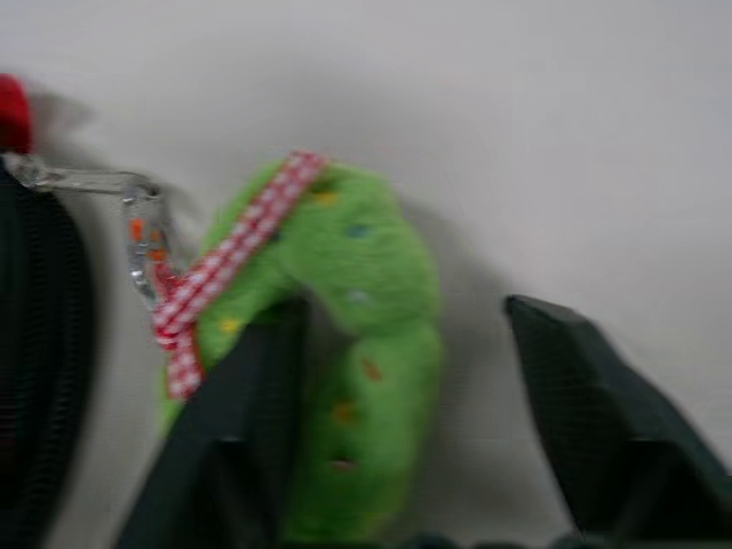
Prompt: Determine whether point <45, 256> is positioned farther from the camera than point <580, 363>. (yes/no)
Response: yes

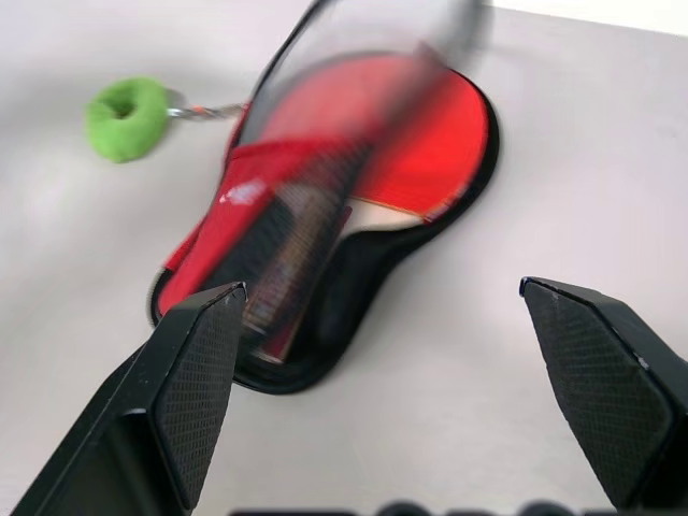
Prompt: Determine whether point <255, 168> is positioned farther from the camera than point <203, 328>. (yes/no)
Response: yes

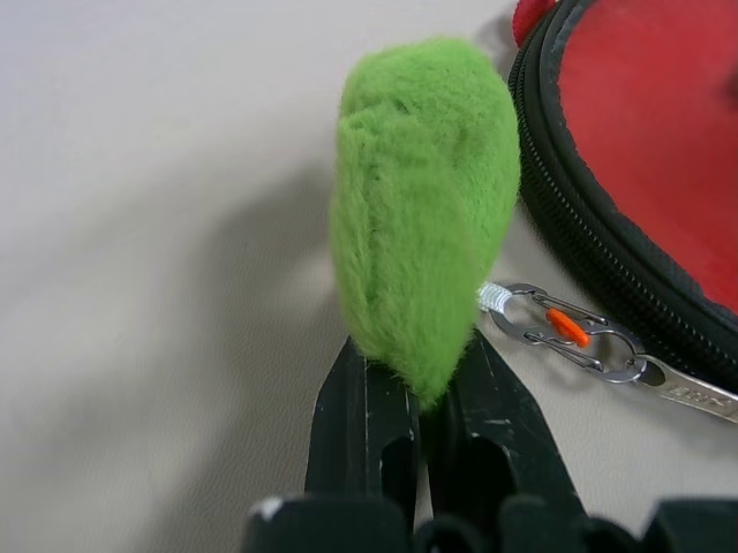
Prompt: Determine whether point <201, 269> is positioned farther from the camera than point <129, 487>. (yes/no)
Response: yes

